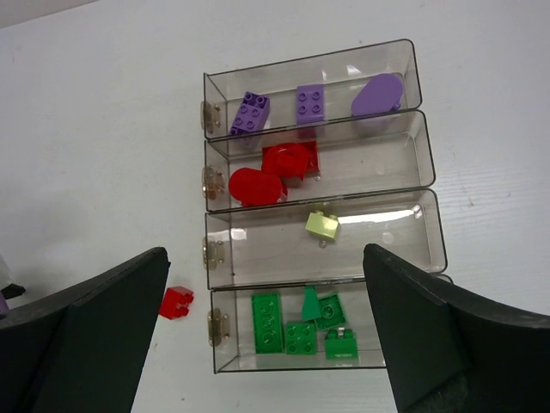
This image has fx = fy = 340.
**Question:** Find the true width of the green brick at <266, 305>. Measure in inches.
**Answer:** 1.2 inches.

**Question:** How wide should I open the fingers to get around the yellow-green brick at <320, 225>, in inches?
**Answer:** 0.8 inches.

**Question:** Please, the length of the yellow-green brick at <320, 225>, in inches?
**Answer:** 1.3 inches.

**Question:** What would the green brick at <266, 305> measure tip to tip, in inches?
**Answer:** 2.4 inches.

